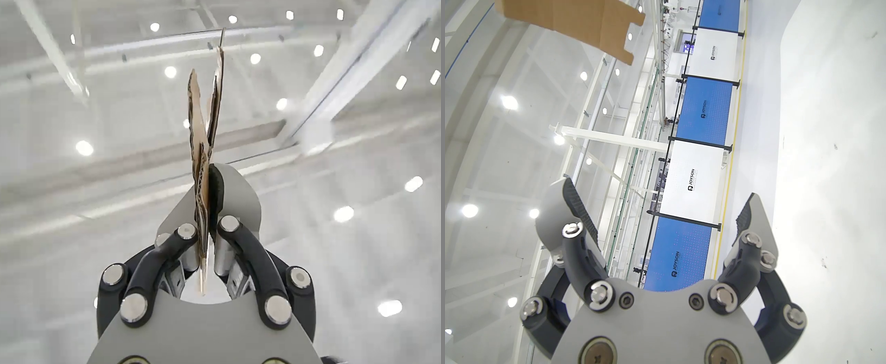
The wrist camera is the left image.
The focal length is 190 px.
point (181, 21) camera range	3.73 m
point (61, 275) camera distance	2.72 m
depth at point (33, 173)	3.05 m
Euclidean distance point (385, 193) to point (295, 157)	1.71 m
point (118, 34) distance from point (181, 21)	1.27 m
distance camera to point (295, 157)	3.43 m
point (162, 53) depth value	3.72 m
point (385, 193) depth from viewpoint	3.30 m
